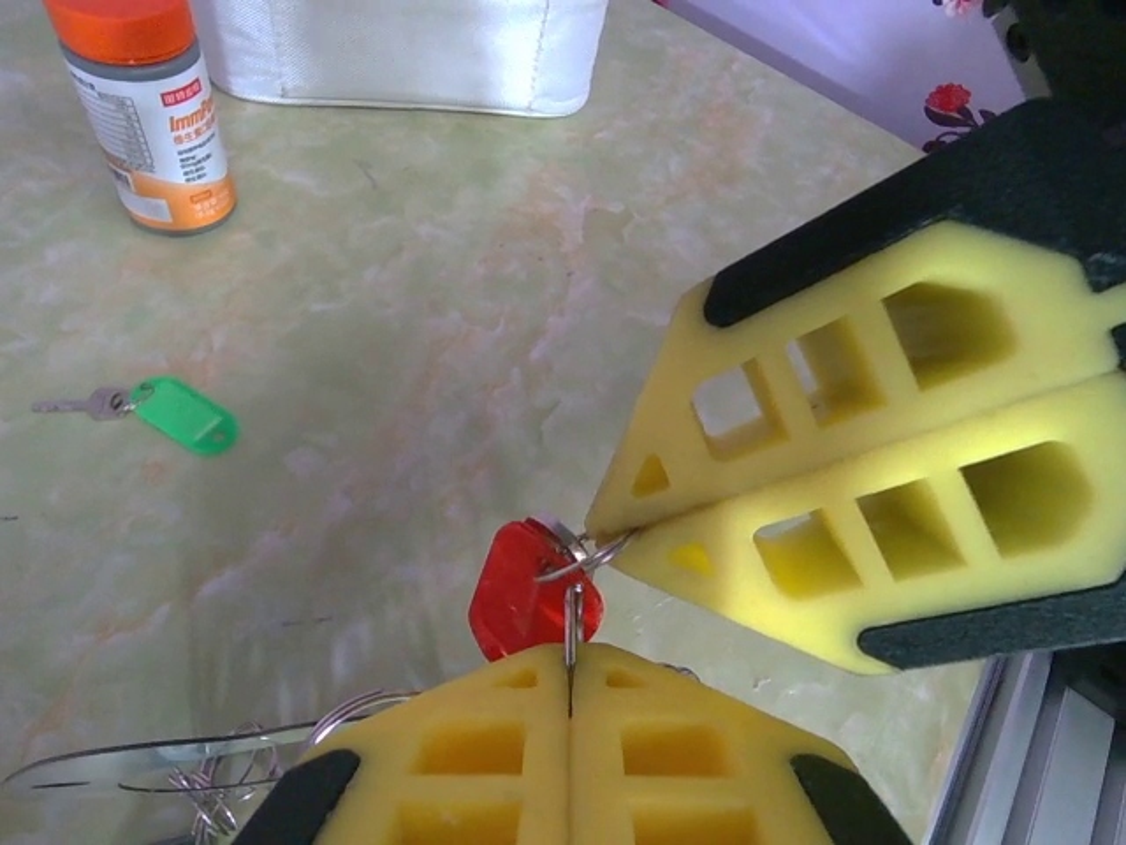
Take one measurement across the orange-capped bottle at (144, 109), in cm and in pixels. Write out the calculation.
True span ≈ 5.2 cm
Edges: (90, 124), (211, 92)
Span in pixels = √((211 − 90)² + (124 − 92)²) = 125 px
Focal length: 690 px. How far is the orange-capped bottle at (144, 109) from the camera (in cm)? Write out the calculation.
Distance = focal length × true span ÷ span in pixels = 690 × 5.2 ÷ 125 = 28.7 cm
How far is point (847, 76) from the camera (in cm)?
59.8
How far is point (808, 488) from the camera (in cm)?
7.8
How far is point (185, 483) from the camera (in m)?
0.274
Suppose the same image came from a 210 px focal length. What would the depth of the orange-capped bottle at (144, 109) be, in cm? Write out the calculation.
Distance = focal length × true span ÷ span in pixels = 210 × 5.2 ÷ 125 = 8.7 cm
